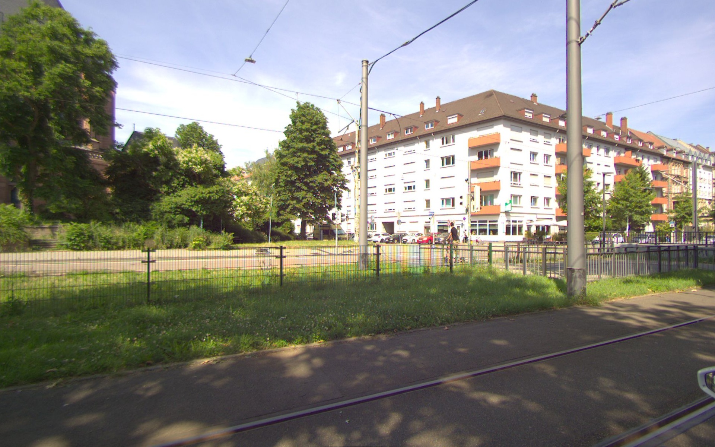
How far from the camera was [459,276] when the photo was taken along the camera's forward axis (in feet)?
32.8

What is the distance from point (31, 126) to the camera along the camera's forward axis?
1042 inches

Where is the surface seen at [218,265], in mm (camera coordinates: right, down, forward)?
(-5952, 1579, 15380)

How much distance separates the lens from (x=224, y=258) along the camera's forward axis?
20594 mm

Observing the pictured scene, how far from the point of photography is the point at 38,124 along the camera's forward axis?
88.7 ft

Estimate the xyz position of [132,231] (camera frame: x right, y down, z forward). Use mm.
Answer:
(-16397, 368, 26395)

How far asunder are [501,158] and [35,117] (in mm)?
45680

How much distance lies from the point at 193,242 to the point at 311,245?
9.41 m

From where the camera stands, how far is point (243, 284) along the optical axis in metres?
8.37

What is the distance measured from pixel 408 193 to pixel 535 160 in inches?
717

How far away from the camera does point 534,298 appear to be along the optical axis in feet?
22.8

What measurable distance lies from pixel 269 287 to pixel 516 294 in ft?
17.6

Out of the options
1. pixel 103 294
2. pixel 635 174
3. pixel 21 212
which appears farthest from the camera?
pixel 635 174

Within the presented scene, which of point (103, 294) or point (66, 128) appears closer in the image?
point (103, 294)

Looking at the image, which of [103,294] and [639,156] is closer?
[103,294]

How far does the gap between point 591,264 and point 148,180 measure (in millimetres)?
33257

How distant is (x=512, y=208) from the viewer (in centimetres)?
4718

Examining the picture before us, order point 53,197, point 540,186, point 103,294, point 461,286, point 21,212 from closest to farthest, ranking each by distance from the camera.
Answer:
point 103,294
point 461,286
point 21,212
point 53,197
point 540,186

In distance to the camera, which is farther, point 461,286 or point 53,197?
point 53,197

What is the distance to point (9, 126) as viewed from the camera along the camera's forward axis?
2520cm

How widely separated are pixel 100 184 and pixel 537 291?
34676mm

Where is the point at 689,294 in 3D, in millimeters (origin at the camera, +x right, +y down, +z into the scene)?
(7556, 1499, 8412)

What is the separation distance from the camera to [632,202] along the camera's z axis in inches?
1685
